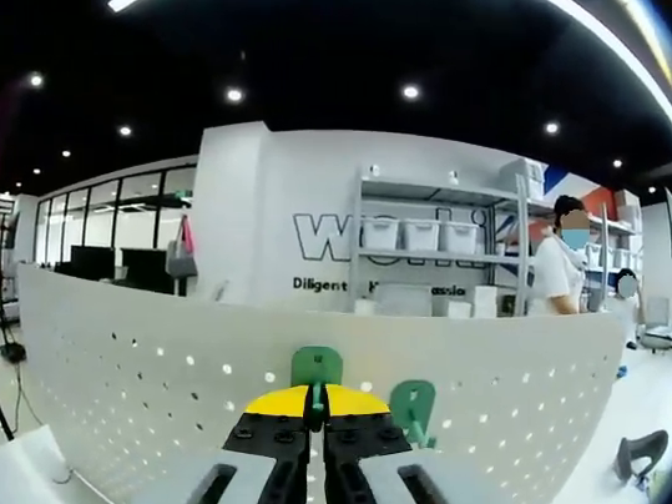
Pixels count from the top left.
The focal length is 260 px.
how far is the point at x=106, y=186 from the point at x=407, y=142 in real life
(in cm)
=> It comes to 494.7 centimetres.
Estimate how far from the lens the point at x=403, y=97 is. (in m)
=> Looks like 2.382 metres.
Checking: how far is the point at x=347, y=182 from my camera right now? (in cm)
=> Somewhere near 259.7 centimetres.
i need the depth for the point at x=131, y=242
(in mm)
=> Maybe 3201 millimetres.
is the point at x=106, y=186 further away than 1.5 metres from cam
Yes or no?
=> Yes.
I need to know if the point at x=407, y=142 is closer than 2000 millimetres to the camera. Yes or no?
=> No.
